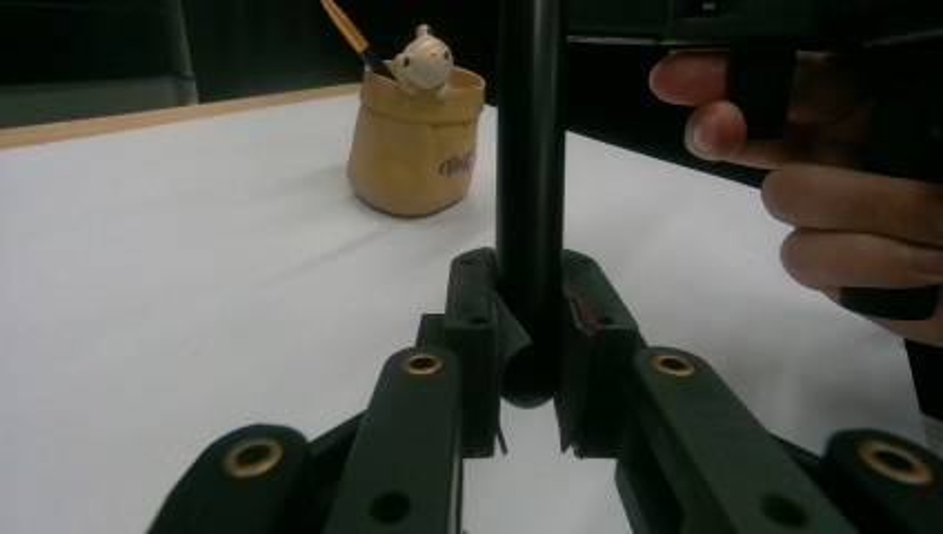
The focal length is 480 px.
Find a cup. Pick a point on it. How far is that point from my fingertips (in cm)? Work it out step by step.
Where the fingertips would meet: pixel (514, 299), depth ≈ 11.4 cm
Cup: pixel (417, 150), depth ≈ 27.6 cm
Ahead = object depth - fingertip depth = 27.6 - 11.4 = 16.2 cm
Right of the fingertips ≈ -4.2 cm
Down from the fingertips ≈ -7.5 cm
Distance = sqrt(ahead^2 + right^2 + down^2) = sqrt(16.2^2 + (-4.2)^2 + (-7.5)^2) = 18.3 cm
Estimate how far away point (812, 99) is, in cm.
15.9
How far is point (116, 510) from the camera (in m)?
0.133
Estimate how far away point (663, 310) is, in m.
0.259
